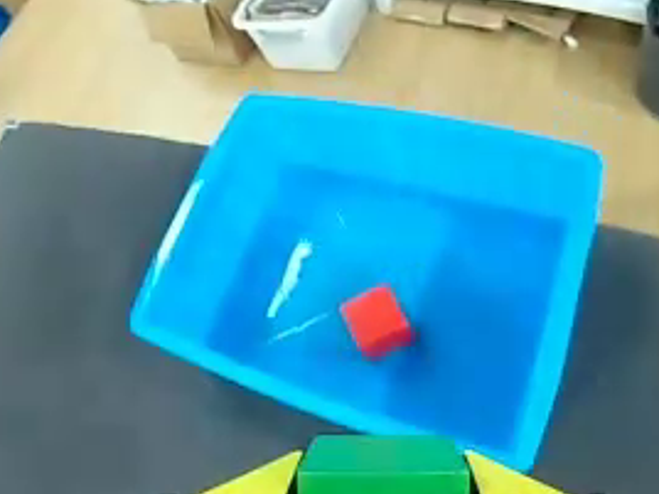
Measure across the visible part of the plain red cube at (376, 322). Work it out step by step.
Actual size ≈ 3.5 cm
Opposite edges: (362, 293), (391, 350)
Size in the image = sqrt((391 - 362)^2 + (350 - 293)^2) = 64 px
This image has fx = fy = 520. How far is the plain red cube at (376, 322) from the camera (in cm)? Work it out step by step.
Distance from the camera = focal length * actual size / size in the image = 520 * 3.5 / 64 = 28.4 cm
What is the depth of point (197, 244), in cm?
30.1
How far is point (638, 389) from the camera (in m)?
0.27
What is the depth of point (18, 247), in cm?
39.2
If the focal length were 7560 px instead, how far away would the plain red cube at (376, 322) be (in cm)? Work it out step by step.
Distance from the camera = focal length * actual size / size in the image = 7560 * 3.5 / 64 = 413.4 cm
